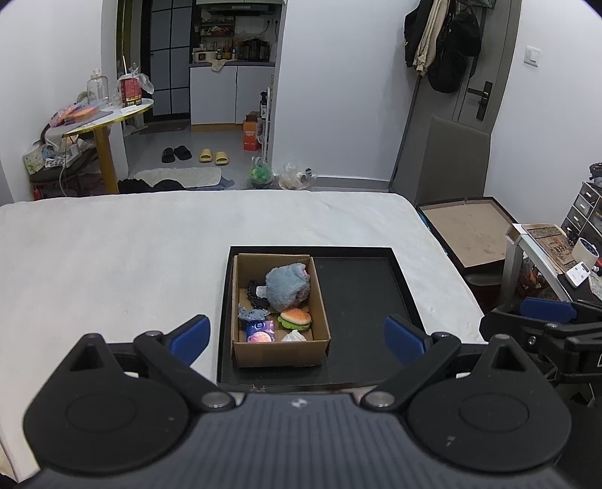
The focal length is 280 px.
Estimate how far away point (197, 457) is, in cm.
3.8
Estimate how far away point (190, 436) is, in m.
0.04
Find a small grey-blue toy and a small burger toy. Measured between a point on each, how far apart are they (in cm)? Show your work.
Small grey-blue toy: pixel (287, 284), depth ≈ 46.9 cm
Small burger toy: pixel (291, 318), depth ≈ 45.9 cm
Gap across the image ≈ 5.7 cm
Depth gap = 46.9 − 45.9 = 1.0 cm
Straight-line distance = √(gap across the image² + depth gap²) = √(5.7² + 1.0²) = 5.8 cm
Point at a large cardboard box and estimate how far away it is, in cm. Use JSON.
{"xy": [247, 267], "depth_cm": 50.5}
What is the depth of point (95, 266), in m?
0.54
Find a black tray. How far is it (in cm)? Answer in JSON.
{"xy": [362, 282], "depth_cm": 58.8}
